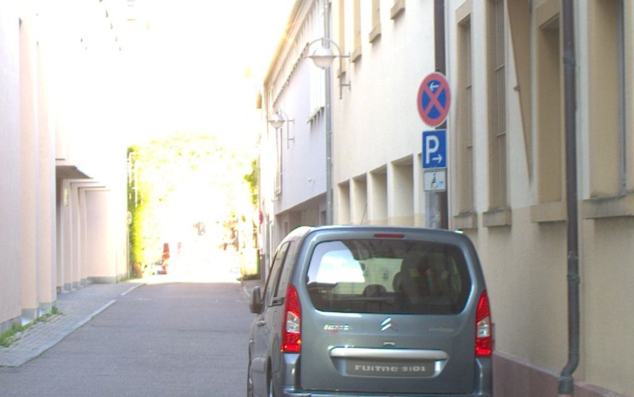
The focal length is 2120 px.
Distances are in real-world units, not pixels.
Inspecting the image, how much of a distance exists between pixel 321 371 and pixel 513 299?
398 centimetres

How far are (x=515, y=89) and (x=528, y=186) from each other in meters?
1.59

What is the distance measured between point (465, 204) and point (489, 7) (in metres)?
2.89

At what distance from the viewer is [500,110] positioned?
68.5 feet

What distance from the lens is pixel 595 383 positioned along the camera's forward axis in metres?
15.8

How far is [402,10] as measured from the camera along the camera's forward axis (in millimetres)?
31525

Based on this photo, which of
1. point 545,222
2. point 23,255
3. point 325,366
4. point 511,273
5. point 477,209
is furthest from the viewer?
point 23,255

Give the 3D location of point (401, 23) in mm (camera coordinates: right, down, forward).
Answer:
(1251, -2569, 31557)

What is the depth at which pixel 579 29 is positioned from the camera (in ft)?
54.4

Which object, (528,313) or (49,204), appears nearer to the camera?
(528,313)

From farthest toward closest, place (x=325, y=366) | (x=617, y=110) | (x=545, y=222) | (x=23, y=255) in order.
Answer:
1. (x=23, y=255)
2. (x=545, y=222)
3. (x=325, y=366)
4. (x=617, y=110)

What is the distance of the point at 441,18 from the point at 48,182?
17465 mm

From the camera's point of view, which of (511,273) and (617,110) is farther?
(511,273)

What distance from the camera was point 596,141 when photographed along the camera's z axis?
51.1 ft

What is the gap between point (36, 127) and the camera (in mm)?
37876

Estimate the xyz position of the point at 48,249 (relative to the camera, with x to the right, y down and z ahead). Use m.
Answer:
(-5.39, 1.01, 42.25)

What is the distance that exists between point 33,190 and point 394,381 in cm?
2168

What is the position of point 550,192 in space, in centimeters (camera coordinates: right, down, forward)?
(195, -5, 1783)

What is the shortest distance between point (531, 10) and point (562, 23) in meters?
0.65

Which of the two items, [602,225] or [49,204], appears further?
[49,204]

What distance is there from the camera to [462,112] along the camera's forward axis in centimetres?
2287

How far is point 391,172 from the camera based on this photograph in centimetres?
3337

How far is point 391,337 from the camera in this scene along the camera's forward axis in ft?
54.5
